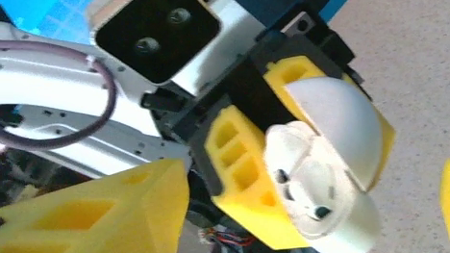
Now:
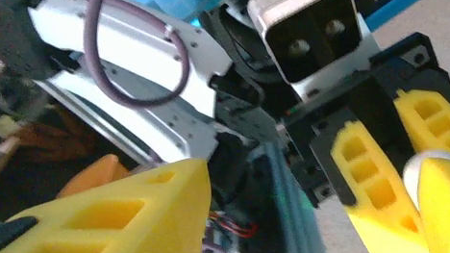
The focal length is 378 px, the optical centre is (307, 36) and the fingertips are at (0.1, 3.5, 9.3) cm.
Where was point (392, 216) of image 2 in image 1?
[253, 195]
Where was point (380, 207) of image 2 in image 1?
[244, 189]
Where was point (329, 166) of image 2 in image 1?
[202, 158]
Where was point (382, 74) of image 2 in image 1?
[256, 51]
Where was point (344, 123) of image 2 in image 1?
[220, 111]
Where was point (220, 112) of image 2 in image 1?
[164, 129]
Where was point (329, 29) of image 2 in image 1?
[175, 19]
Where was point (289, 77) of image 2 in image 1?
[153, 78]
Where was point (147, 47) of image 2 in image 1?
[72, 83]
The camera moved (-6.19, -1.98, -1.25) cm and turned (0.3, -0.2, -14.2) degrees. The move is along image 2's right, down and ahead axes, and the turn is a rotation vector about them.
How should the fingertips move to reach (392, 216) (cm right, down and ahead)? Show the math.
Match in image 1: (253, 195)
Lens distortion: small
Without the rotation = (253, 195) rotated by (-0.3, 0.2, 14.2) degrees = (217, 179)
Disparity in x = 217 - 392 = -175 px
Pixels from centre = 217 - 307 = -90 px
Depth = (focal length · move right - pixels from centre · move ahead) / disparity = (378 · (-6.19) - (-90) · (-1.25)) / (-175) = (-2339.82 - 112.5) / (-175) = -2452.32 / (-175) = 14.0 cm
Right of the camera = (x - centre x) · depth / focal length = (392 - 307) · 14.0 / 378 = 3.1 cm
Down from the camera = (y - centre y) · depth / focal length = (216 - 36) · 14.0 / 378 = 6.7 cm
From the fingertips = (right, down, depth) - fingertips = (3.1, 6.7, 14.0) - (0.1, 3.5, 9.3) = (3.0, 3.2, 4.7) cm
Between the fingers? no
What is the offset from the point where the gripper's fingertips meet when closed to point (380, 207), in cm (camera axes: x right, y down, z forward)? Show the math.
Match in image 1: (244, 189)
Lens distortion: small
Without the rotation = (244, 189) rotated by (-0.3, 0.2, 14.2) degrees = (209, 171)
Disparity in x = 209 - 380 = -171 px
Pixels from centre = 209 - 307 = -98 px
Depth = (focal length · move right - pixels from centre · move ahead) / disparity = (378 · (-6.19) - (-98) · (-1.25)) / (-171) = (-2339.82 - 122.5) / (-171) = -2462.32 / (-171) = 14.4 cm
Right of the camera = (x - centre x) · depth / focal length = (380 - 307) · 14.4 / 378 = 2.8 cm
Down from the camera = (y - centre y) · depth / focal length = (207 - 36) · 14.4 / 378 = 6.5 cm
From the fingertips = (right, down, depth) - fingertips = (2.8, 6.5, 14.4) - (0.1, 3.5, 9.3) = (2.7, 3.0, 5.1) cm
Between the fingers? no
